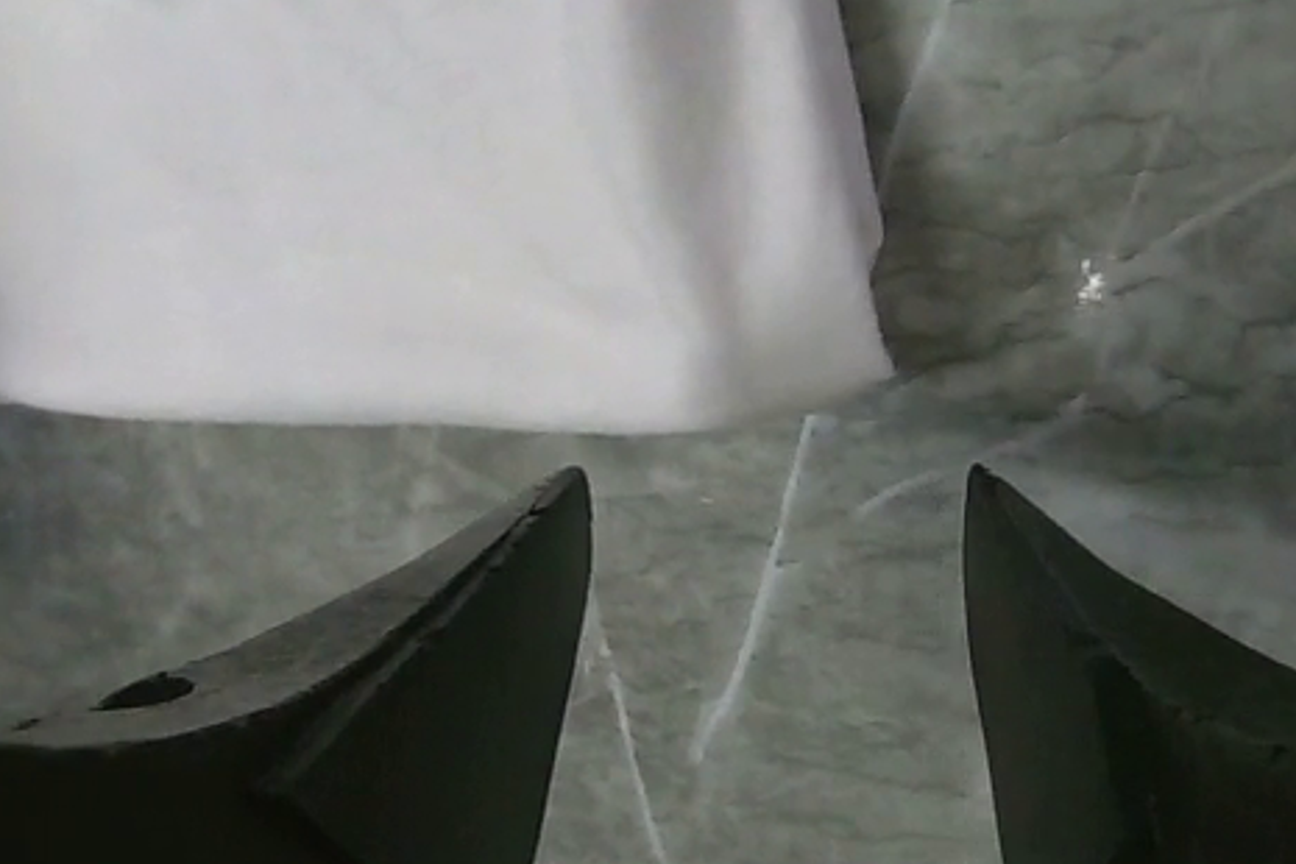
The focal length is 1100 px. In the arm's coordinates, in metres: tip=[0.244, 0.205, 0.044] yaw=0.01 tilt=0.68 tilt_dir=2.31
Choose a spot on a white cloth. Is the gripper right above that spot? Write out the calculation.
White cloth: pixel (372, 57)
Spot straight below the gripper: (878, 411)
Gap right in the picture ≈ -0.081 m
Gap up in the picture ≈ 0.054 m
Picture right, in the arm's axes = (cos(yaw), sin(yaw)) = (cos(0.01), sin(0.01)) = (1.000, 0.010)
Picture up, in the arm's axes = (-sin(yaw), cos(yaw)) = (-0.010, 1.000)
Move = gap right × picture right + gap up × picture up = -0.081 × (1.000, 0.010) + 0.054 × (-0.010, 1.000) = (-0.082, 0.053) m
Target = tip + move = (0.244, 0.205) + (-0.082, 0.053) = (0.162, 0.258) m
Distance to move = √((-0.082)² + 0.053²) = 0.098 m
Lined up (within 0.02 m)? 0.098 ≥ 0.02, so no
